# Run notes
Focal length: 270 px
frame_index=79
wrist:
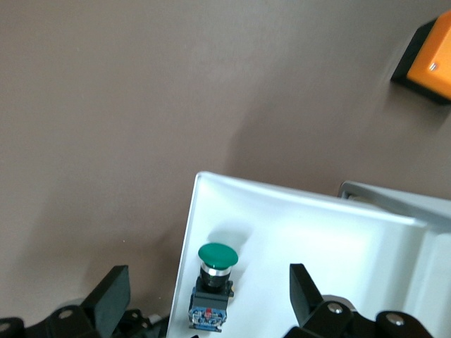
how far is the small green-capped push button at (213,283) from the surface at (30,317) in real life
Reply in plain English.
A straight line from the surface at (30,317) to the small green-capped push button at (213,283) would be 12.2 inches long.

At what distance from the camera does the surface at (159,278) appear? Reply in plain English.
In camera coordinates, the surface at (159,278) has a depth of 14.5 inches.

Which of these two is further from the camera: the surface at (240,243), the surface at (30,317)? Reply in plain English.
Between the surface at (240,243) and the surface at (30,317), the more distant from the lens is the surface at (30,317).

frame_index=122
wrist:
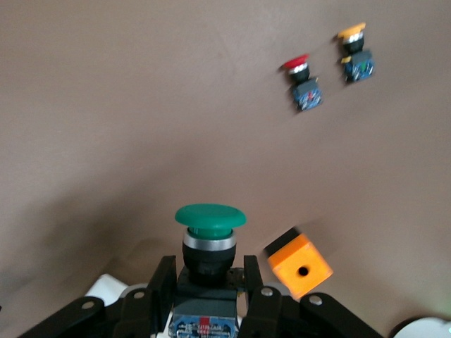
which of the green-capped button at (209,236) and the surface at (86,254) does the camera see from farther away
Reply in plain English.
Checking the green-capped button at (209,236) against the surface at (86,254), the farther from the camera turns out to be the surface at (86,254).

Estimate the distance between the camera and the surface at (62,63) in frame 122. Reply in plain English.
The surface at (62,63) in frame 122 appears at a camera distance of 14.9 inches.

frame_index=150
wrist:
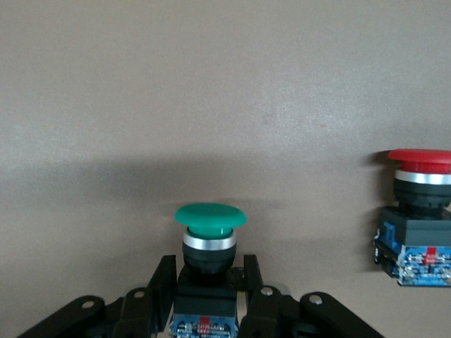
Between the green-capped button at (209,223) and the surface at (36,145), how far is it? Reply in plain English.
The actual distance between the surface at (36,145) and the green-capped button at (209,223) is close to 5.0 inches.

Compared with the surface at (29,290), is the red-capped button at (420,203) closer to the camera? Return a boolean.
true

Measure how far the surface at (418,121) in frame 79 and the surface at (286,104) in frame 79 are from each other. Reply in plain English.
The direct distance between the surface at (418,121) in frame 79 and the surface at (286,104) in frame 79 works out to 6.6 inches.

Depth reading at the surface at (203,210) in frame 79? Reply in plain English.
Along the camera's viewing axis, the surface at (203,210) in frame 79 is 10.4 inches out.

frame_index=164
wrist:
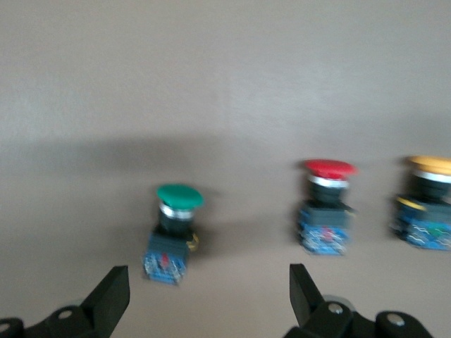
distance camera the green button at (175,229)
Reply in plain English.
From the lens, the green button at (175,229) is about 8.6 inches away.

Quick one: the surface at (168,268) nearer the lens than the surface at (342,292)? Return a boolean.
true

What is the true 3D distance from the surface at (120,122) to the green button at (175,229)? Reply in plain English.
The surface at (120,122) and the green button at (175,229) sit about 3.9 inches from each other.

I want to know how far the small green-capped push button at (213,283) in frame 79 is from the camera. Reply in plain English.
As far as I can tell, the small green-capped push button at (213,283) in frame 79 is 9.4 inches from the camera.

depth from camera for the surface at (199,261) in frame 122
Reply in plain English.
The surface at (199,261) in frame 122 is at a depth of 5.7 inches.

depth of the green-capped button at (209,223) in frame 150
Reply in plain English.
The camera sees the green-capped button at (209,223) in frame 150 at a depth of 5.4 inches.

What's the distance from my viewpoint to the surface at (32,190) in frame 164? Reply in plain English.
The distance from the camera to the surface at (32,190) in frame 164 is 9.1 inches.

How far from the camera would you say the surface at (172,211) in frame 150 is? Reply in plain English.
The depth of the surface at (172,211) in frame 150 is 6.9 inches.

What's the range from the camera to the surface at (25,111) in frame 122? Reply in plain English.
The range from the camera to the surface at (25,111) in frame 122 is 15.2 inches.

